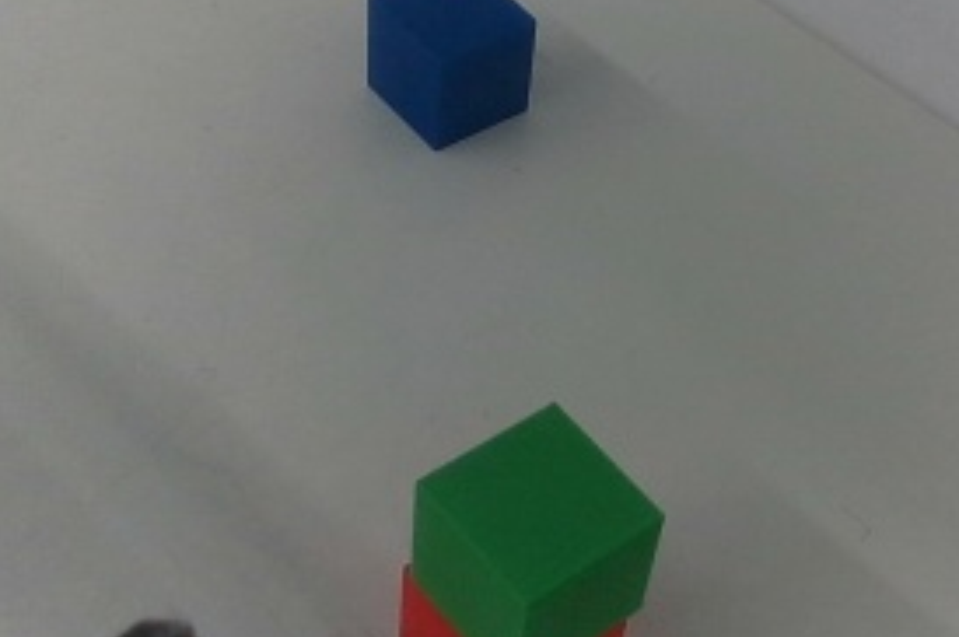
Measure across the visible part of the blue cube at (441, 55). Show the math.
True span ≈ 7.4 cm
Edge pixels: (373, 82), (533, 21)
Span in the image = √((533 - 373)² + (82 - 21)²) = 171 px
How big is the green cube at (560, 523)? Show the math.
True span ≈ 6.7 cm
Edge pixels: (439, 607), (629, 476)
Span in the image = √((629 - 439)² + (607 - 476)²) = 231 px
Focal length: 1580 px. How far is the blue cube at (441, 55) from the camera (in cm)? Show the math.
Distance from the camera = focal length × true span / span in the image = 1580 × 7.4 / 171 = 68.4 cm
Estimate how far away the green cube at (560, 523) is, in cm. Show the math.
Distance from the camera = focal length × true span / span in the image = 1580 × 6.7 / 231 = 45.8 cm
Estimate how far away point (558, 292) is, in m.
0.62
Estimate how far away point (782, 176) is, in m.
0.68
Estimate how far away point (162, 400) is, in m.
0.56
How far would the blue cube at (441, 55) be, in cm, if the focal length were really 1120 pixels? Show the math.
Distance from the camera = focal length × true span / span in the image = 1120 × 7.4 / 171 = 48.5 cm
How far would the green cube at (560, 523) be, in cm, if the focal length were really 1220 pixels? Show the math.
Distance from the camera = focal length × true span / span in the image = 1220 × 6.7 / 231 = 35.4 cm
